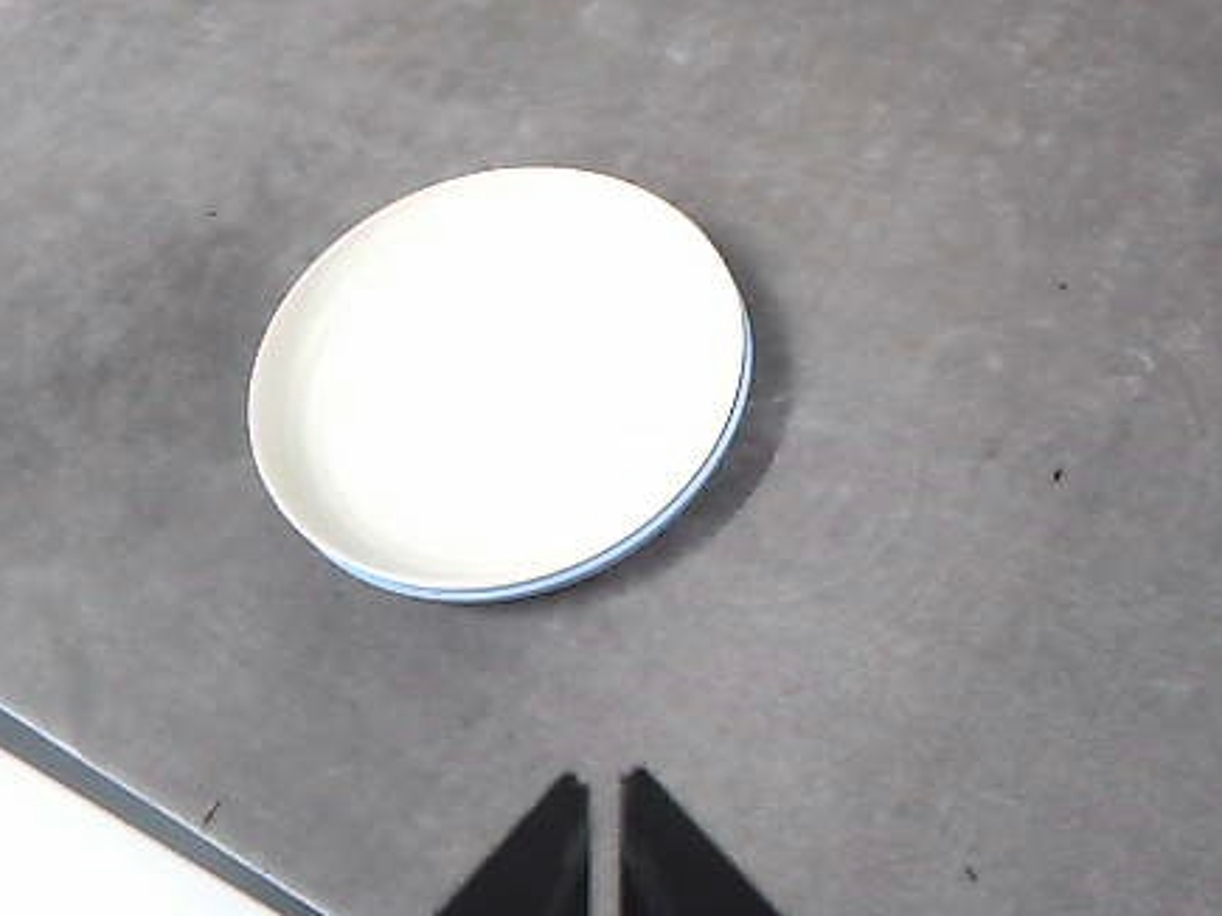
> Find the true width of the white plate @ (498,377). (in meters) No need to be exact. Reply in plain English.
Width-wise, the white plate @ (498,377) comes in at 0.20 m.
